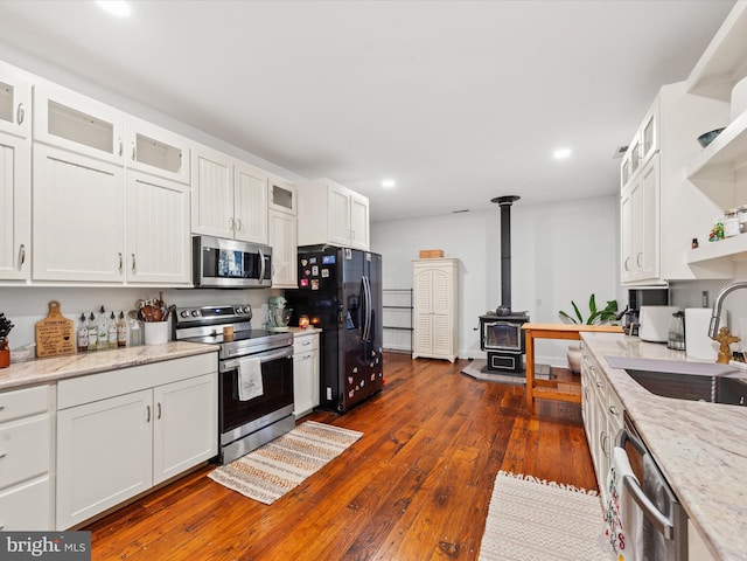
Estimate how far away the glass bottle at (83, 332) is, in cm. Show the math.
Edge pixels: (82, 312), (82, 351)
Actual span ≈ 25.2 cm
Apparent span = 351 - 312 = 39 px
Focal length ≈ 340 px
Distance from the camera = focal length * actual span / apparent span = 340 * 25.2 / 39 = 219.7 cm
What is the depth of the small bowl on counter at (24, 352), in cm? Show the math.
Edge pixels: (10, 356), (35, 350)
Actual span ≈ 14.3 cm
Apparent span = sqrt((35 - 10)^2 + (356 - 350)^2) = 26 px
Distance from the camera = focal length * actual span / apparent span = 340 * 14.3 / 26 = 187.0 cm
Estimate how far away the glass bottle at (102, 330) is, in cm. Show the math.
Edge pixels: (102, 305), (102, 349)
Actual span ≈ 29.6 cm
Apparent span = 349 - 305 = 44 px
Distance from the camera = focal length * actual span / apparent span = 340 * 29.6 / 44 = 228.7 cm
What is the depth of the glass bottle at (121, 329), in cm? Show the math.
Edge pixels: (121, 311), (122, 347)
Actual span ≈ 25.5 cm
Apparent span = sqrt((122 - 121)^2 + (347 - 311)^2) = 36 px
Distance from the camera = focal length * actual span / apparent span = 340 * 25.5 / 36 = 240.8 cm
